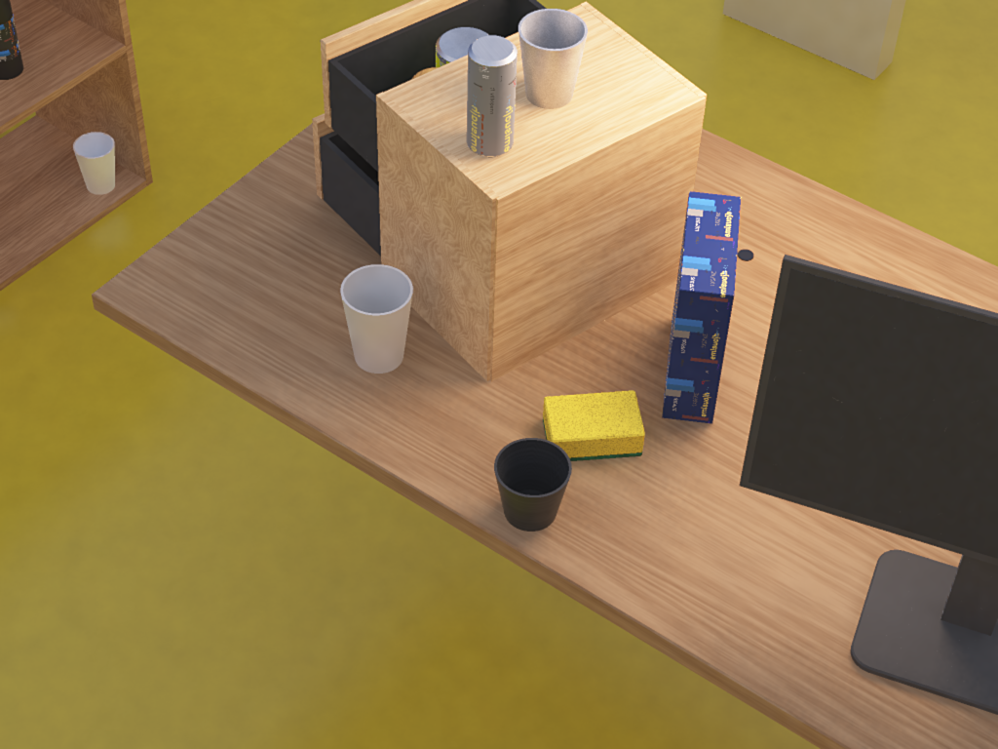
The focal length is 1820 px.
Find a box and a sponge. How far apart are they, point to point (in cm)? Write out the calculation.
Box: at (702, 306), depth ≈ 203.6 cm
Sponge: at (594, 425), depth ≈ 211.7 cm
Difference across the image ≈ 17.8 cm
Depth difference = 211.7 - 203.6 = 8.1 cm
Distance = sqrt(difference across the image^2 + depth difference^2) = sqrt(17.8^2 + 8.1^2) = 19.6 cm
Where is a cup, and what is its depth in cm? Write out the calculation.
Position in the image: (551, 56)
Edge pixels: (521, 59), (581, 59)
Span in pixels = 581 - 521 = 60 px
True span ≈ 6.7 cm
Depth = focal length * true span / span in pixels = 1820 * 6.7 / 60 = 203.2 cm
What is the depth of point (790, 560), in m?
2.04
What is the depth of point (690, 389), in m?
2.14
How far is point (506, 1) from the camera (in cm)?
234.1
